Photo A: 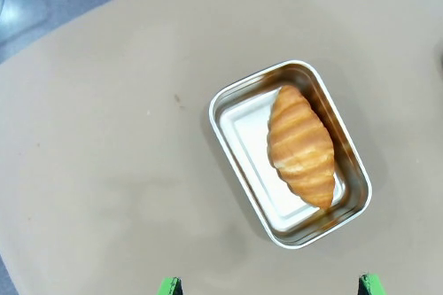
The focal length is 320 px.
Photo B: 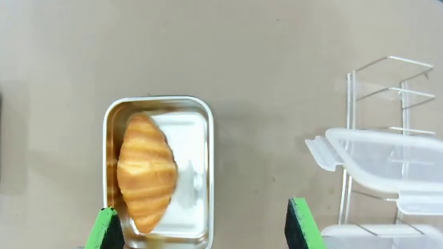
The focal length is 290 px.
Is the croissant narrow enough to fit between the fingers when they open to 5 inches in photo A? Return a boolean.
true
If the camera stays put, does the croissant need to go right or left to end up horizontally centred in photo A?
left
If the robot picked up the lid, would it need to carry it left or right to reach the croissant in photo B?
left
